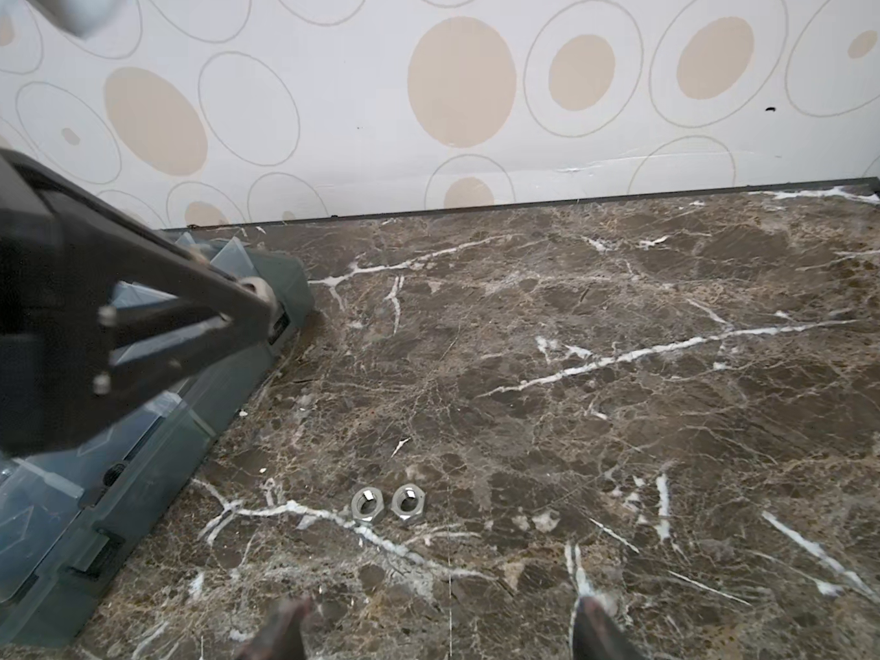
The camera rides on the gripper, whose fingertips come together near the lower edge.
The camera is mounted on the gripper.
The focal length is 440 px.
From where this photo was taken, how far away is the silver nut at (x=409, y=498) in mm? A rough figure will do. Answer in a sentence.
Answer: Measured from the camera, the silver nut at (x=409, y=498) is 289 millimetres away.
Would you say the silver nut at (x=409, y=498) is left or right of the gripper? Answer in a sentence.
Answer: Measured against the claw, the silver nut at (x=409, y=498) lies left.
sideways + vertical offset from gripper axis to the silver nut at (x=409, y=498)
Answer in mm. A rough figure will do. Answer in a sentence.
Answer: To line the gripper up with the silver nut at (x=409, y=498) in its own frame, it should move 19 millimetres to the left and 107 millimetres down.
